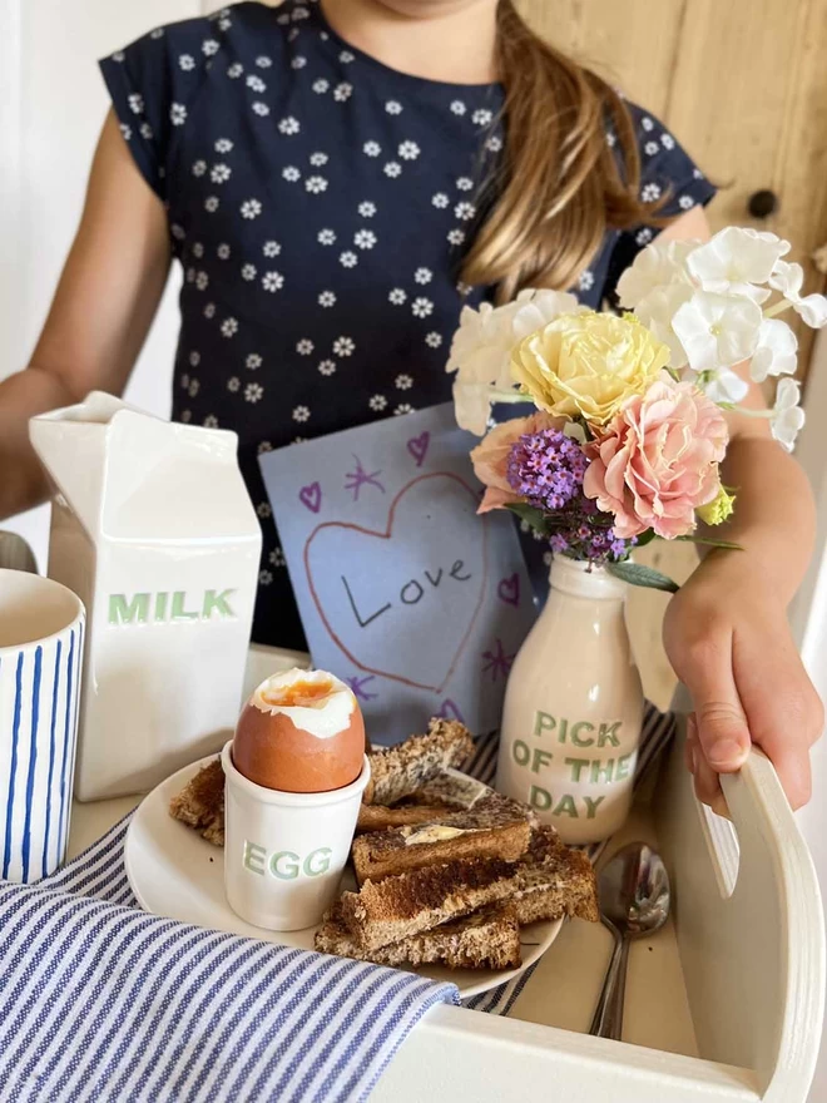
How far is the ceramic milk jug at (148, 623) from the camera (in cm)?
50.9
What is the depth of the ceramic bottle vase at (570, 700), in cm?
52.3
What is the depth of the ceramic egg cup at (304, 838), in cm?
42.0
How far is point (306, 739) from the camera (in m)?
0.406
